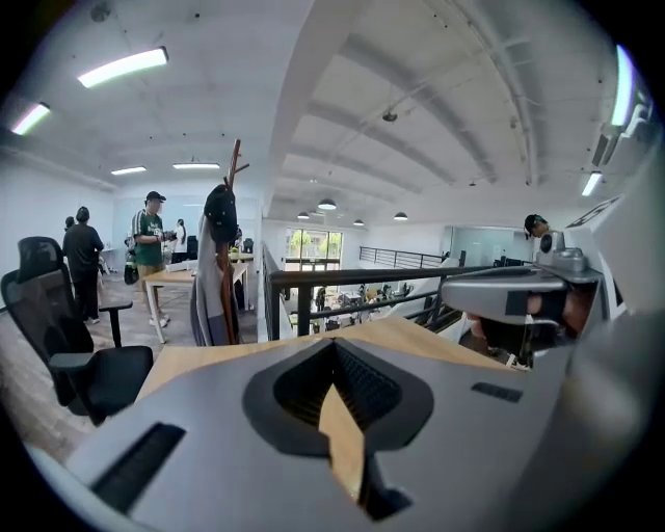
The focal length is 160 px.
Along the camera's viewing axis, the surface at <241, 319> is 1.98 m out.
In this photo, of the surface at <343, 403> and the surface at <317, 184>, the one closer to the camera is the surface at <343, 403>.
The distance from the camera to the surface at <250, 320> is 2.00 m.
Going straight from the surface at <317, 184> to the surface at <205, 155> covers 3.79 m.
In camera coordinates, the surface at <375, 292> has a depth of 5.86 m.
